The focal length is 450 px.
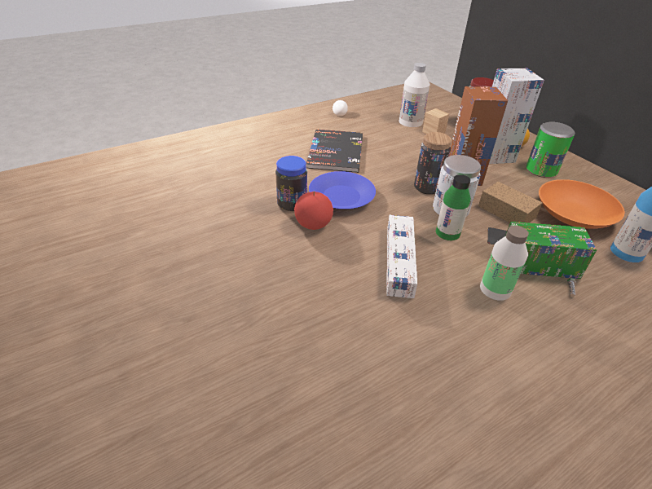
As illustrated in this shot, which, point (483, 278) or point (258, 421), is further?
point (483, 278)

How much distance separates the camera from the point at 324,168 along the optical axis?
3.477 feet

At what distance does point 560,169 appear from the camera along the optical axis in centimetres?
109.7

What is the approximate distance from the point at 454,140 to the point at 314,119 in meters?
0.424

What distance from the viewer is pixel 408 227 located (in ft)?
2.767

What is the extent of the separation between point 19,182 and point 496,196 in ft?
3.356

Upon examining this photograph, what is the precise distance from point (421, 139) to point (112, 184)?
2.505 feet

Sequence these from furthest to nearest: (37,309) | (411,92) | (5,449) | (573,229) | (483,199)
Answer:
(411,92) > (483,199) > (573,229) > (37,309) > (5,449)

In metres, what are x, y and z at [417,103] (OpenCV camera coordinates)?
(0.245, -0.378, 1.203)

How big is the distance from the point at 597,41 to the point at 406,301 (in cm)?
95.0

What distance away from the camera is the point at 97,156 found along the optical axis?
107.6 centimetres

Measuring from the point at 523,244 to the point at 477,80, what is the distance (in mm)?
657

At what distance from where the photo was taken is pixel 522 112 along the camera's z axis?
3.360 feet

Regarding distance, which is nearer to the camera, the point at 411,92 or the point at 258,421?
the point at 258,421

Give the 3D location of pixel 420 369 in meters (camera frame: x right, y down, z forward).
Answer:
(0.136, 0.180, 0.648)

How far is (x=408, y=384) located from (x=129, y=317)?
43.7 cm

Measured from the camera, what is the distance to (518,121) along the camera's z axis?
103.9 cm

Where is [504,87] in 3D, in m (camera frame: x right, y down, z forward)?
(0.397, -0.350, 1.004)

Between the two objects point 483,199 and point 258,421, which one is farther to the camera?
point 483,199

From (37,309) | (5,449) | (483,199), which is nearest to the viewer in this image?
(5,449)

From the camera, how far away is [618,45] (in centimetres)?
113.5

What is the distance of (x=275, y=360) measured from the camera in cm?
65.2

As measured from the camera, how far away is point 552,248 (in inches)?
30.11
